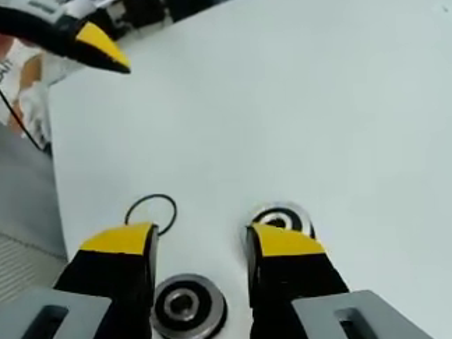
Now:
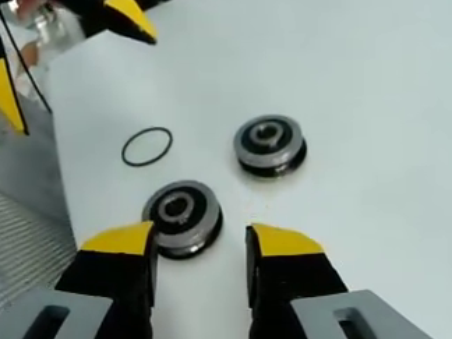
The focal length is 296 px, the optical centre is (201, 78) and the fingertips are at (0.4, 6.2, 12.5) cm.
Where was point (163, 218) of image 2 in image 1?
[169, 314]
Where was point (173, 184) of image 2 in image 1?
[176, 277]
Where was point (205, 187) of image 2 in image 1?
[207, 282]
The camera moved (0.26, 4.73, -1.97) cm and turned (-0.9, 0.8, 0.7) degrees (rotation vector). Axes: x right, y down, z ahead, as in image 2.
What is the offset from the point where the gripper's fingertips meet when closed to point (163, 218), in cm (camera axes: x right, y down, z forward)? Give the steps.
Same point in image 1: (169, 314)
Lens distortion: too large to triangulate
Depth by eye ≈ 13.5 cm
Right of the camera ≈ -1.9 cm
Down from the camera ≈ 7.0 cm
Offset = (right, down, depth) − fingertips = (-1.9, 7.0, 13.5) − (0.4, 6.2, 12.5) = (-2.3, 0.8, 1.0) cm
Would the fingertips close on that exact spot? maybe
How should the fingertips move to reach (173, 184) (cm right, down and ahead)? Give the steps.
Same point in image 1: (176, 277)
Lens distortion: too large to triangulate
Depth by eye ≈ 15.8 cm
Right of the camera ≈ -1.6 cm
Down from the camera ≈ 6.0 cm
Offset = (right, down, depth) − fingertips = (-1.6, 6.0, 15.8) − (0.4, 6.2, 12.5) = (-2.0, -0.2, 3.3) cm
Would the fingertips close on that exact spot? no
